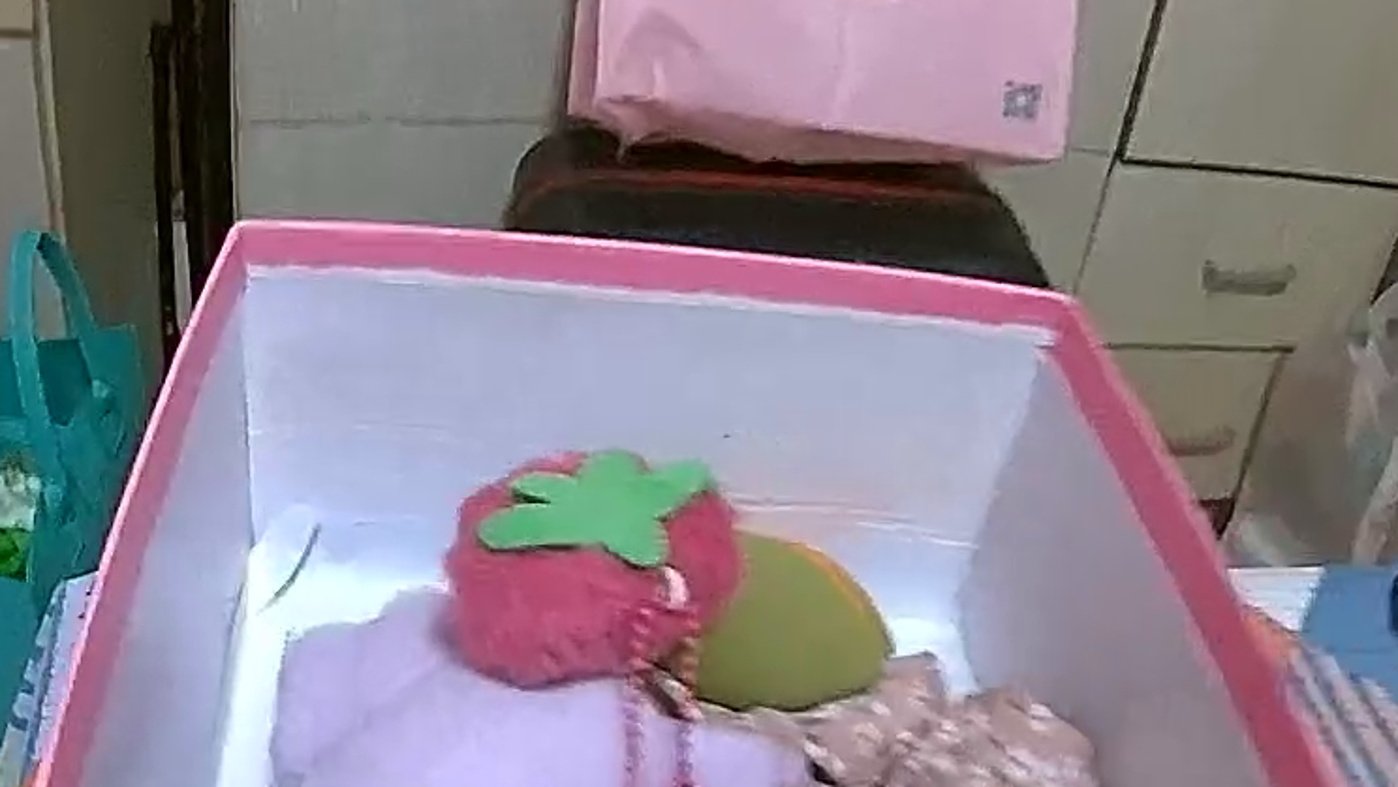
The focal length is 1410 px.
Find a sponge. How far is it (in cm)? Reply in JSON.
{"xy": [799, 633], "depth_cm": 31.5}
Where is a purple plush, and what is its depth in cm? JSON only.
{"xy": [391, 727], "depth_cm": 26.8}
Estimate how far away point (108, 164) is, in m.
1.103
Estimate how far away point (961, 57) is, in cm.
86.9
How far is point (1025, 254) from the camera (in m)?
0.933
